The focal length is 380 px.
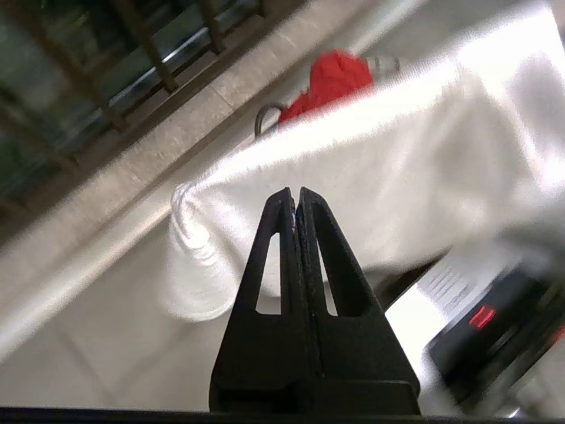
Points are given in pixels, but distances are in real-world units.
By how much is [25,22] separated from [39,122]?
0.20 metres

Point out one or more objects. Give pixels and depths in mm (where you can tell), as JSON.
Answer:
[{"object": "shirt", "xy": [413, 171]}, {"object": "red cloth", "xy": [336, 79], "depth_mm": 712}]

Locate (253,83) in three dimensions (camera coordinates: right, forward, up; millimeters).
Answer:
(-64, 840, 281)

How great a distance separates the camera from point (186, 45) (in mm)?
798

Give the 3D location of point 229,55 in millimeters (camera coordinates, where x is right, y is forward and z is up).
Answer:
(-113, 814, 335)

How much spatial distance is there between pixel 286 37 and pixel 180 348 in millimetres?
781

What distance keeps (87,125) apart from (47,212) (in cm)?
21.4

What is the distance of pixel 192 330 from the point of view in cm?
95.2

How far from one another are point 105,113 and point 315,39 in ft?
1.56

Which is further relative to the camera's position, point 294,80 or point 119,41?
point 294,80

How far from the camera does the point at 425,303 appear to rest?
71.2 cm

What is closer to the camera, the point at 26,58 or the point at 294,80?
the point at 26,58

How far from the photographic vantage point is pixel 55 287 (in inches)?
35.52

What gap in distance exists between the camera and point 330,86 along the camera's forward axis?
2.345ft

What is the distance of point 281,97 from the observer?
89.5 cm

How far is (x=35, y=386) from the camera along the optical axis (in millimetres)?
922

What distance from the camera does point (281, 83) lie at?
2.835 feet
